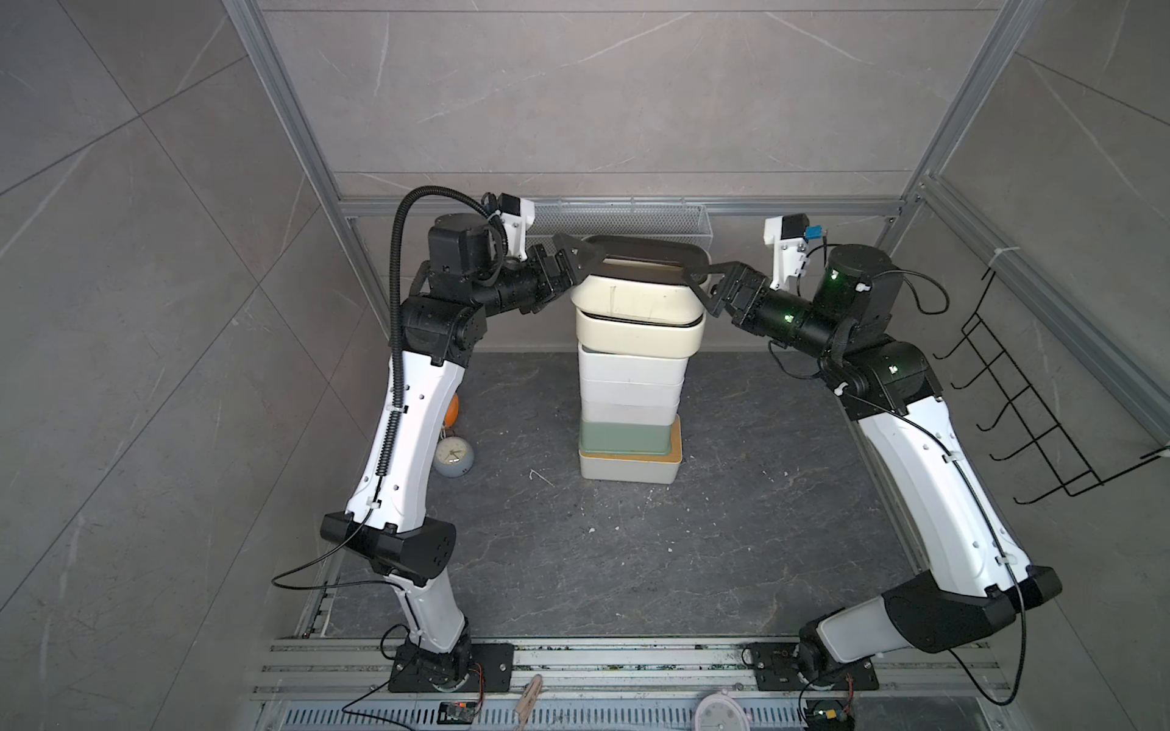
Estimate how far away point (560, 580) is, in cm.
84.8
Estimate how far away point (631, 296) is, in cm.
60.6
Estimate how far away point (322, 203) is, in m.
0.905
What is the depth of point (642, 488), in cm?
96.9
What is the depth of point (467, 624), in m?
0.674
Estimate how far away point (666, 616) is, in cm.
80.9
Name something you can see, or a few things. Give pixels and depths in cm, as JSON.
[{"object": "large bamboo lid tissue box", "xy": [638, 468], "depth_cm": 93.2}, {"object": "small bamboo lid tissue box", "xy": [609, 412], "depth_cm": 82.7}, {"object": "front bamboo lid tissue box", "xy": [596, 393], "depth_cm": 78.1}, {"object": "green tissue box", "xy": [595, 437], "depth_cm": 88.5}]
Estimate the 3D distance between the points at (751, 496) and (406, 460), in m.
0.752
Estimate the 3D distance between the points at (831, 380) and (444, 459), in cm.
78.0
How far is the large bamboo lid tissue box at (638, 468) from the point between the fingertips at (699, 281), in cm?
45.5
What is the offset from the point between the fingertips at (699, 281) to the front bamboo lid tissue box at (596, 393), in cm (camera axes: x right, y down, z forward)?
-13.9, 15.5, 17.5
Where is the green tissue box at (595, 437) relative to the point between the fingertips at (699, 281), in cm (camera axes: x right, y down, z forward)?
-14.1, 24.2, 27.9
